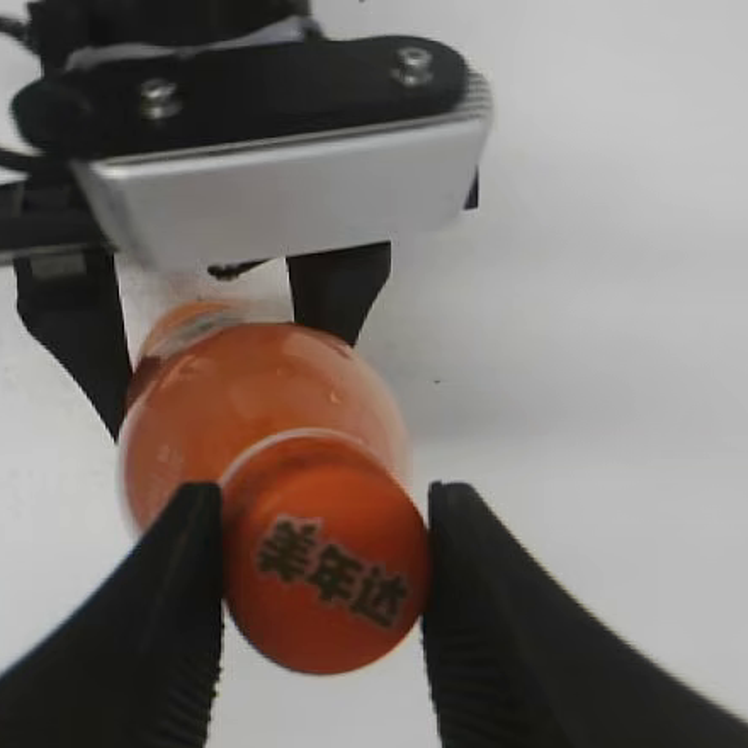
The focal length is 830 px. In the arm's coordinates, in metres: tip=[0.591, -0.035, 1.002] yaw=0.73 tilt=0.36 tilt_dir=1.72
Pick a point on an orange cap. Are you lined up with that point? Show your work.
Orange cap: pixel (328, 573)
Where the gripper would land: (327, 551)
Offset right in the picture ≈ -0.003 m
Offset up in the picture ≈ 0.001 m
Picture right, in the arm's axes = (cos(yaw), sin(yaw)) = (cos(0.73), sin(0.73)) = (0.745, 0.667)
Picture up, in the arm's axes = (-sin(yaw), cos(yaw)) = (-0.667, 0.745)
Move = offset right · picture right + offset up · picture up = -0.003 · (0.745, 0.667) + 0.001 · (-0.667, 0.745) = (-0.003, -0.001) m
Target = tip + move = (0.591, -0.035) + (-0.003, -0.001) = (0.588, -0.036) m
Distance to move = √((-0.003)² + (-0.001)²) = 0.003 m
Lined up (within 0.02 m)? 0.003 < 0.02, so yes
